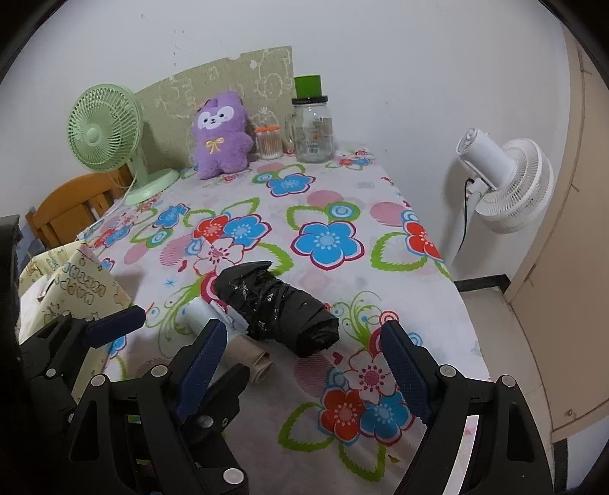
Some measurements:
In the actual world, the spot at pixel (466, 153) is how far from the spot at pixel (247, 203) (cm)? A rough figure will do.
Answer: 50 centimeters
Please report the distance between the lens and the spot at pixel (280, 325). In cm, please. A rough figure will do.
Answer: 16 centimeters
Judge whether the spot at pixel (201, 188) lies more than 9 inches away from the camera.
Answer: Yes
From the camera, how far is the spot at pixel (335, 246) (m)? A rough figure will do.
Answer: 0.26 meters
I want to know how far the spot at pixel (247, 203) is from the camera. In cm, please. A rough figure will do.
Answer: 35 centimeters
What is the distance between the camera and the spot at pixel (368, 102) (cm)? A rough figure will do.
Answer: 48 centimeters
